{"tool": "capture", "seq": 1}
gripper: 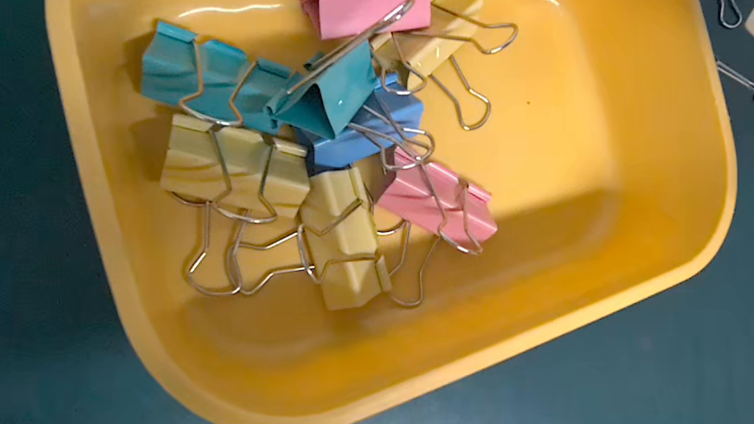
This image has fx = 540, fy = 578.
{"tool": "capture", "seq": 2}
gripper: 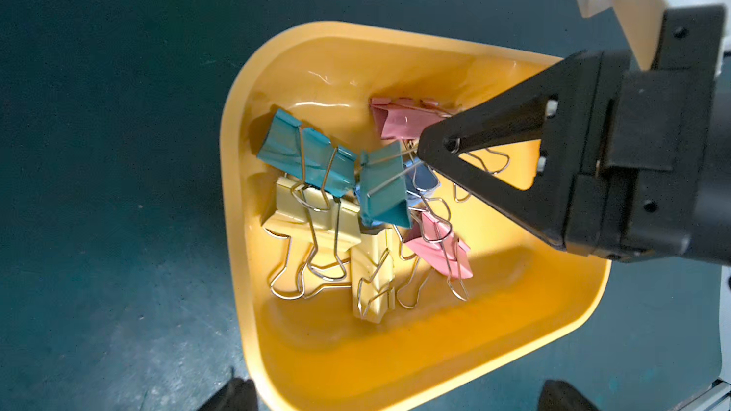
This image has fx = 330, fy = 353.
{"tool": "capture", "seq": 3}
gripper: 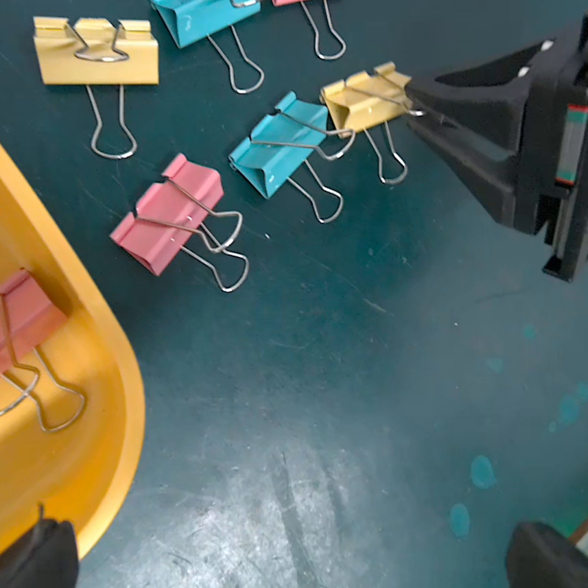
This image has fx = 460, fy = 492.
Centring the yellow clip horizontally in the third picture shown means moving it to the right.
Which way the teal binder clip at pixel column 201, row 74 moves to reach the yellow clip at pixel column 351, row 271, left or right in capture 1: right.
